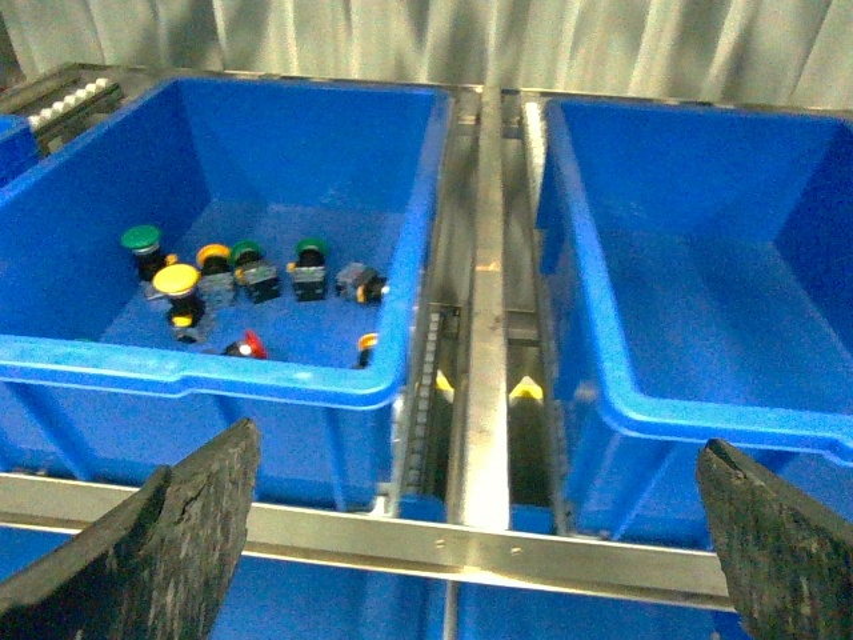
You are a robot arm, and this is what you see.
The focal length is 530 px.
breadth of the yellow-capped button at pixel <177, 280> - 4.6 centimetres
the small red button at pixel <252, 343> ↔ the yellow-capped button at pixel <177, 280> distance - 9.7 centimetres
the small red button at pixel <252, 343> depth from viewpoint - 51.2 centimetres
depth at the yellow-capped button at pixel <177, 280> - 51.7 centimetres
camera depth of the bin - 29.7 centimetres
